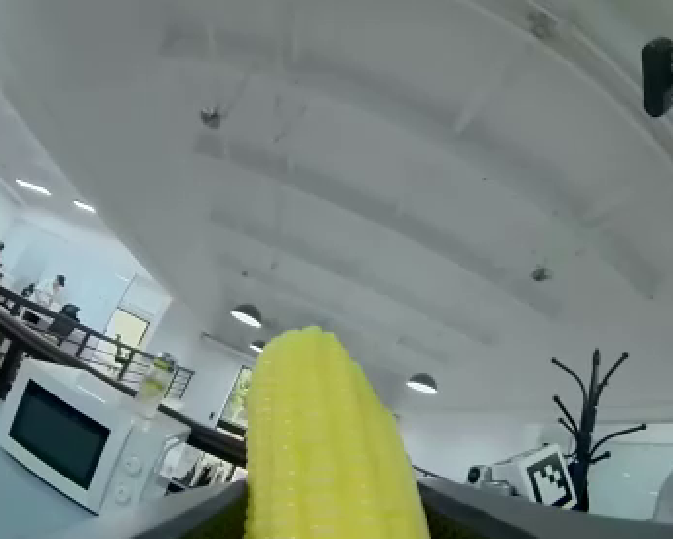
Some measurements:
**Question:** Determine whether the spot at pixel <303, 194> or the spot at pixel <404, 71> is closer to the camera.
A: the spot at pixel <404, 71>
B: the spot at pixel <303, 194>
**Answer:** A

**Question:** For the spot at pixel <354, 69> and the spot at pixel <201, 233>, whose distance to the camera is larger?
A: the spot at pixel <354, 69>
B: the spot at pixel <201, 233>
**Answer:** B

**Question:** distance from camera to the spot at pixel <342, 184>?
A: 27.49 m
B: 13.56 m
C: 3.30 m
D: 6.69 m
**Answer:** C

